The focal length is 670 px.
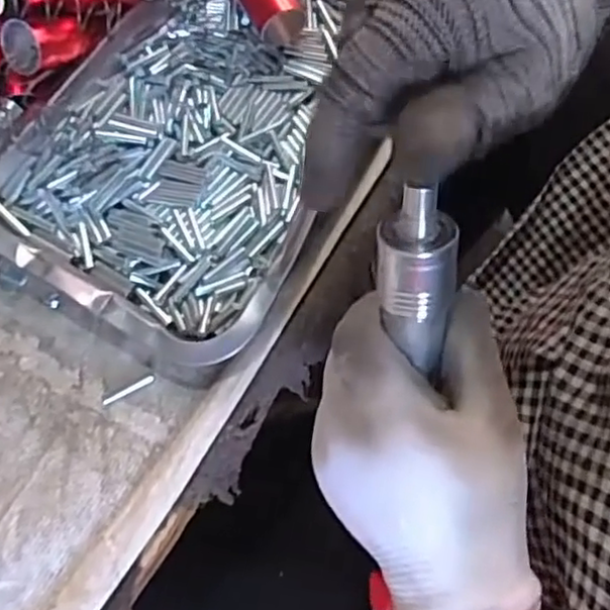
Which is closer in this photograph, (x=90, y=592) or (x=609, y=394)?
(x=609, y=394)

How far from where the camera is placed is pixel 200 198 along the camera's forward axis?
37.9cm

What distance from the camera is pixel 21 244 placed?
1.195 feet

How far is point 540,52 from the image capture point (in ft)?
0.647

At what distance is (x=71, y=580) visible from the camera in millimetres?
334

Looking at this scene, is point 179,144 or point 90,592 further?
point 179,144

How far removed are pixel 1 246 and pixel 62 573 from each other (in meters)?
0.163

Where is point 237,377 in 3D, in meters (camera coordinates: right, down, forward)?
(-0.033, 0.035, 0.354)

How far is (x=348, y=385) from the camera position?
0.852 ft

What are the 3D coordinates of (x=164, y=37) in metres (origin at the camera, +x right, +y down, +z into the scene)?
(-0.086, -0.167, 0.411)

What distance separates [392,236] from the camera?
9.19 inches

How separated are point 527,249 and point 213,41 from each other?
0.306 metres

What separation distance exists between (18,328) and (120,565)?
13.8 centimetres

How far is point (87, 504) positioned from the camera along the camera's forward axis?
0.346 metres

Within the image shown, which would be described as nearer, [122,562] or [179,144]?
[122,562]

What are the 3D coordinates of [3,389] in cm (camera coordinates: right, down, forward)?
(-15.7, 4.2, 37.3)

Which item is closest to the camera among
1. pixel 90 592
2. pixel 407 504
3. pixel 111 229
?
pixel 407 504

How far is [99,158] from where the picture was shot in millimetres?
386

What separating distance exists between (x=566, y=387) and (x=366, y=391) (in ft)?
0.368

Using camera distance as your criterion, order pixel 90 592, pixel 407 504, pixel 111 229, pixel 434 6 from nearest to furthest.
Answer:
pixel 434 6 < pixel 407 504 < pixel 90 592 < pixel 111 229

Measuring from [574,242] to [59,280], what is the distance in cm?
39.3

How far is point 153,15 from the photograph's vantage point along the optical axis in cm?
41.6

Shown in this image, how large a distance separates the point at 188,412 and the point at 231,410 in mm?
25
